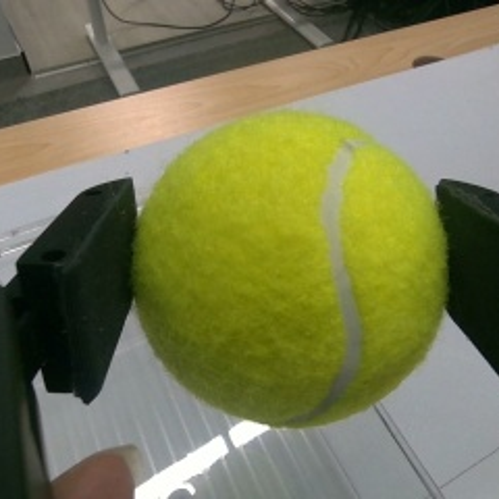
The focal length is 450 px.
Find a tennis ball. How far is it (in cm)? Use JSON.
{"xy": [287, 263], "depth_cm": 8.1}
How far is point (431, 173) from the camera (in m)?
0.350
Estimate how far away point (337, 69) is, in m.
0.486
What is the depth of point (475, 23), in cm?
56.5
